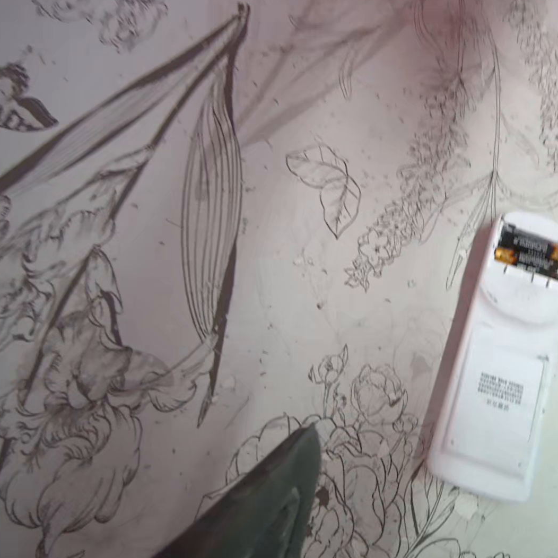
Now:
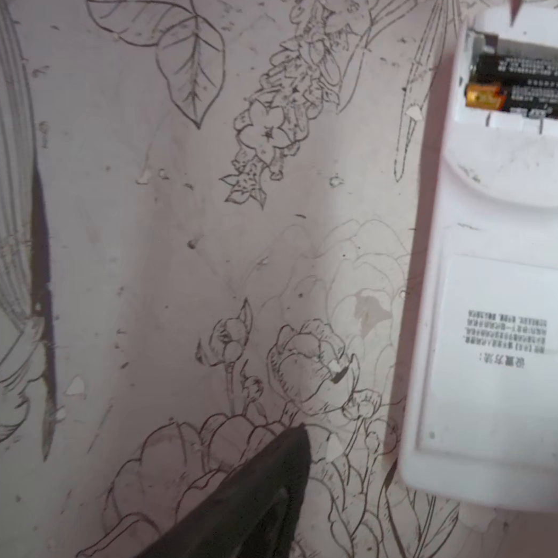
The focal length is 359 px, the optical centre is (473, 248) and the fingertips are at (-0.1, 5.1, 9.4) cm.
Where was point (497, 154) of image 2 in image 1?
[508, 288]
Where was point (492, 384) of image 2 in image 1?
[489, 417]
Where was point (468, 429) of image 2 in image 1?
[473, 442]
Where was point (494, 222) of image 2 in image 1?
[501, 325]
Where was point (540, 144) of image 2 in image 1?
[531, 287]
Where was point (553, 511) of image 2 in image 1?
[514, 501]
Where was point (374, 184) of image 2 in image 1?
[434, 289]
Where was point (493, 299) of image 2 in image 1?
[495, 368]
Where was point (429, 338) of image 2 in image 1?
[457, 385]
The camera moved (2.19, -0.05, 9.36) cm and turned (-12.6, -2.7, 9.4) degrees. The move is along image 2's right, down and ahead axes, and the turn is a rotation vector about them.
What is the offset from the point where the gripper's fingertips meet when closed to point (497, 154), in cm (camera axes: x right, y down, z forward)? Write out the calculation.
Match in image 1: (508, 288)
Lens distortion: small, but non-square pixels can throw off triangulation
Depth by eye ≈ 11.2 cm
Right of the camera = (x − centre x) × depth / focal length = (497 − 473) × 11.2 / 359 = 0.7 cm
Down from the camera = (y − centre y) × depth / focal length = (154 − 248) × 11.2 / 359 = -2.9 cm
Offset = (right, down, depth) − fingertips = (0.7, -2.9, 11.2) − (-0.1, 5.1, 9.4) = (0.8, -8.0, 1.8) cm
Between the fingers? no
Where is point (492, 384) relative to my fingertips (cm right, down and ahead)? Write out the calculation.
Match in image 1: (489, 417)
Lens distortion: small, but non-square pixels can throw off triangulation
Depth by eye ≈ 10.9 cm
Right of the camera ≈ 0.6 cm
Down from the camera ≈ 3.9 cm
Offset = (right, down, depth) − fingertips = (0.6, 3.9, 10.9) − (-0.1, 5.1, 9.4) = (0.7, -1.2, 1.5) cm
Between the fingers? no
